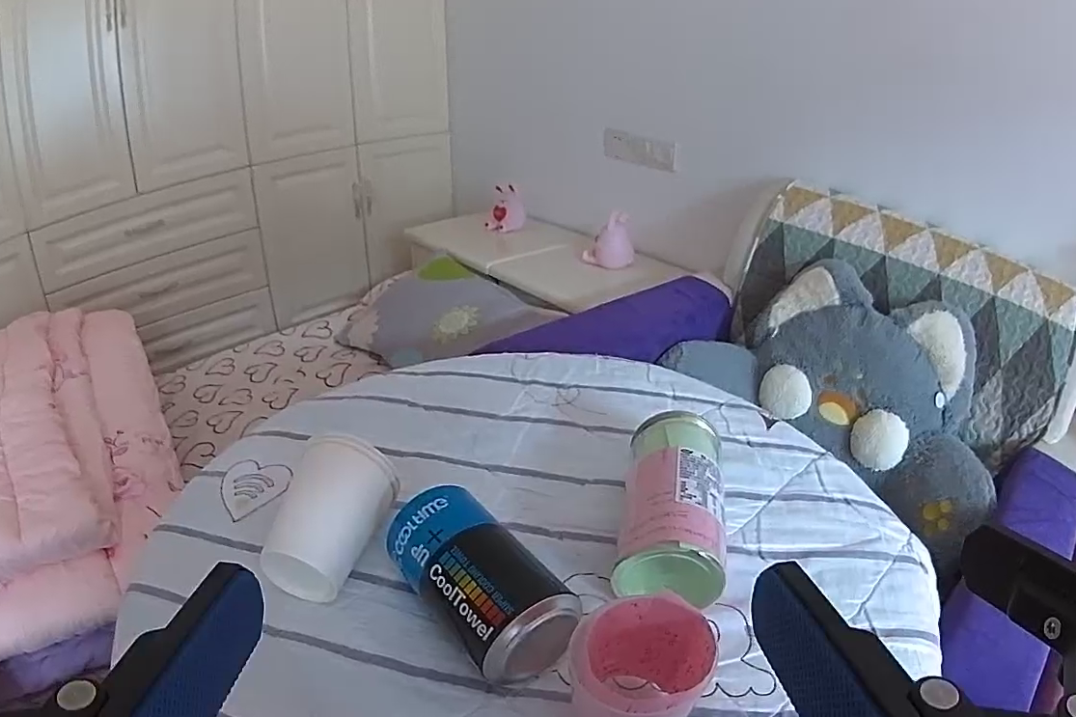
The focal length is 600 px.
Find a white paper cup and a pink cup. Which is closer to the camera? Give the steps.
White paper cup: at (322, 514), depth: about 34.5 cm
Pink cup: at (636, 676), depth: about 29.2 cm
Comparison: 29.2 < 34.5
Answer: pink cup
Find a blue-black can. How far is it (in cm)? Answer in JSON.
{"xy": [482, 582], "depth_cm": 29.6}
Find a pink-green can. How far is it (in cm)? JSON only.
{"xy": [670, 504], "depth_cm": 33.1}
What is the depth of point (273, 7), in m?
1.556
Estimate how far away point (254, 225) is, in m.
1.875
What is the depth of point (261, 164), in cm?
179.7
